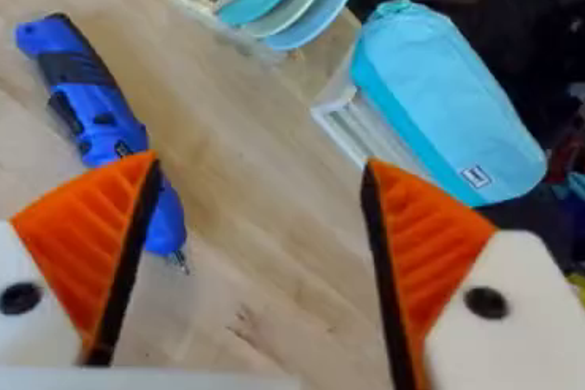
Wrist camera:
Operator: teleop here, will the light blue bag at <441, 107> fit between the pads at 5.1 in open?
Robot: yes
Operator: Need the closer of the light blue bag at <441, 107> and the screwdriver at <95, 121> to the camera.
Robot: The screwdriver is nearer the lens.
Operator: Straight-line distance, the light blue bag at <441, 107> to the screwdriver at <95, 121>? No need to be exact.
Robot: I'd say 31 cm.
